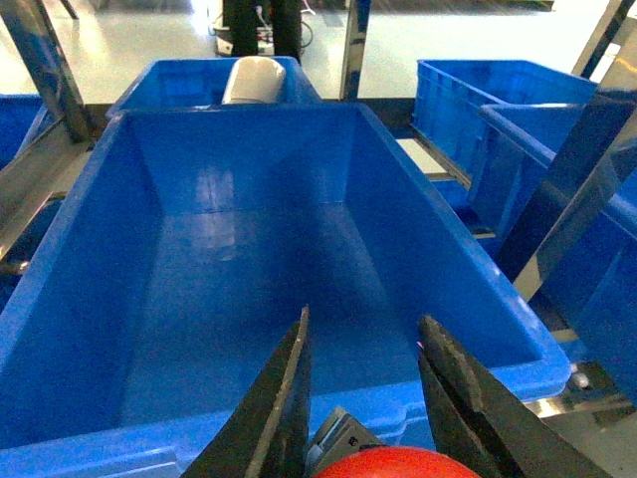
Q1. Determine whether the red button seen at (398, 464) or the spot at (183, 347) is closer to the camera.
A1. the red button seen at (398, 464)

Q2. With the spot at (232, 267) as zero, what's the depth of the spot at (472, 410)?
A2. about -19.2 inches

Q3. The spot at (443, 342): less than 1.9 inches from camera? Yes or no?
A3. no

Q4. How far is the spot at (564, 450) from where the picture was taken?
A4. about 2.4 inches

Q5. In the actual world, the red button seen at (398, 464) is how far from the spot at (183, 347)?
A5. about 16.8 inches

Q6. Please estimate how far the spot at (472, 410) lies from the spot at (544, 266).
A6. about 14.0 inches

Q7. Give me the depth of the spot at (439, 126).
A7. about 36.5 inches

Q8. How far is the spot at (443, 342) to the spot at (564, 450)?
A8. about 1.1 inches

